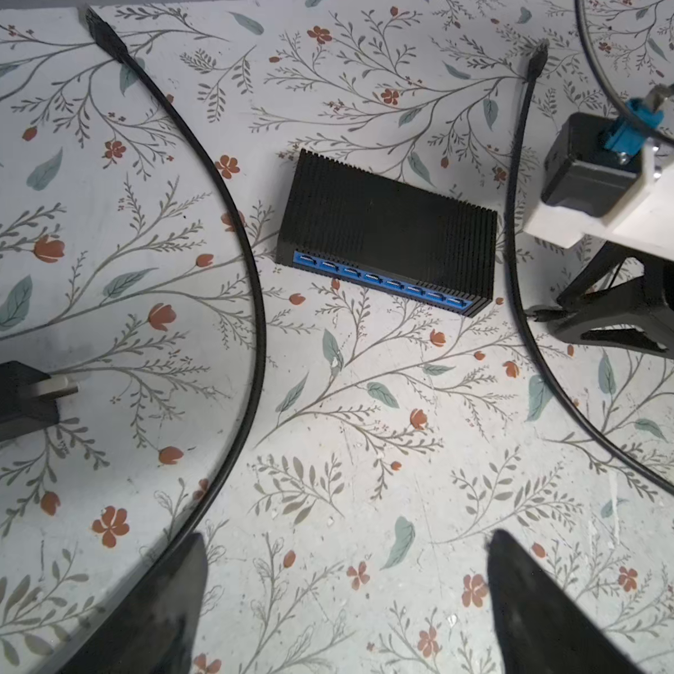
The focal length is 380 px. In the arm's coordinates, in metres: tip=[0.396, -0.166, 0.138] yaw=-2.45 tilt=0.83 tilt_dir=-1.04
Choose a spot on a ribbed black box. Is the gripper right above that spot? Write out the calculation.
Ribbed black box: at (374, 232)
Where the gripper would land: (304, 517)
Error right in the image ≈ 0.037 m
Error up in the image ≈ 0.155 m
Image right, in the arm's axes = (cos(yaw), sin(yaw)) = (cos(-2.45), sin(-2.45)) = (-0.770, -0.638)
Image up, in the arm's axes = (-sin(yaw), cos(yaw)) = (0.638, -0.770)
Move = error right × image right + error up × image up = 0.037 × (-0.770, -0.638) + 0.155 × (0.638, -0.770) = (0.070, -0.143) m
Goal = tip + move = (0.396, -0.166) + (0.070, -0.143) = (0.466, -0.309) m
Distance to move = √(0.070² + (-0.143)²) = 0.159 m
Lined up (within 0.02 m)? 0.159 ≥ 0.02, so no
